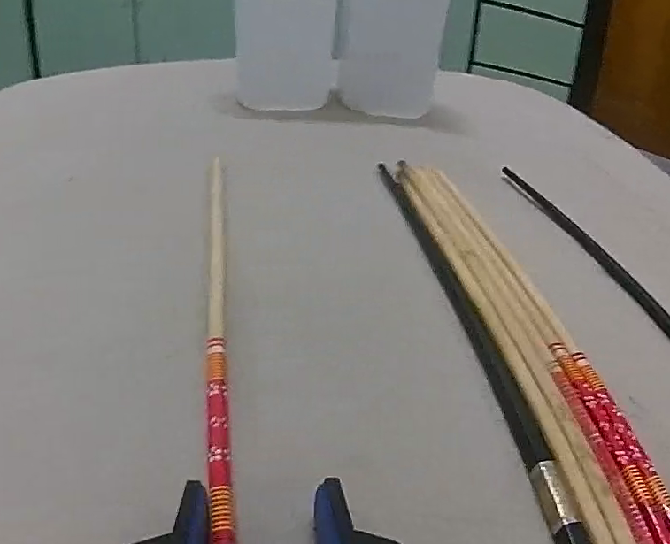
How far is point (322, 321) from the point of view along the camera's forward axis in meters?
0.183

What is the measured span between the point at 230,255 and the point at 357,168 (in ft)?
0.367

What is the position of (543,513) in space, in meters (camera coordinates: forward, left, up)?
(0.128, -0.058, -0.062)

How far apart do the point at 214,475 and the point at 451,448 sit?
0.066m

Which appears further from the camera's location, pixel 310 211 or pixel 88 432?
pixel 310 211

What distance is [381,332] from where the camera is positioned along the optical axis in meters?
0.183

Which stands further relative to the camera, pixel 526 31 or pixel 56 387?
pixel 526 31

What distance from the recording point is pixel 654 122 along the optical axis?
2.267 metres

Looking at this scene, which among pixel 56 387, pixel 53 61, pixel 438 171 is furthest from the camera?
pixel 53 61

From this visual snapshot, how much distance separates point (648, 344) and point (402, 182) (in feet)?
0.477

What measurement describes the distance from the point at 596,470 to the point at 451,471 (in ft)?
0.144

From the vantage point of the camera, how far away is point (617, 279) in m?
0.234

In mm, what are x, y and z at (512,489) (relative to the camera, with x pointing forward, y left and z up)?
(134, -50, -57)

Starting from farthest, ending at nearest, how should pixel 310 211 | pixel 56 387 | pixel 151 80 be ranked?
pixel 151 80, pixel 310 211, pixel 56 387

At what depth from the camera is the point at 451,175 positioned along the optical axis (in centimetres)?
30.4

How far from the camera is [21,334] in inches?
6.39

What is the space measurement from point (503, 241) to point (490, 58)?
174.0 centimetres

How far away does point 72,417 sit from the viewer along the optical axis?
137 mm

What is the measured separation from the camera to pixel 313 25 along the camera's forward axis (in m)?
0.341

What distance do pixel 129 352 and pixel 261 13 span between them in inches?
10.31

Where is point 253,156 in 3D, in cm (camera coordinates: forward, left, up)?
(29.8, 4.4, 6.6)

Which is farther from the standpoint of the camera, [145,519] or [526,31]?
[526,31]

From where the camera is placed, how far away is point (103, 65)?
1885 mm
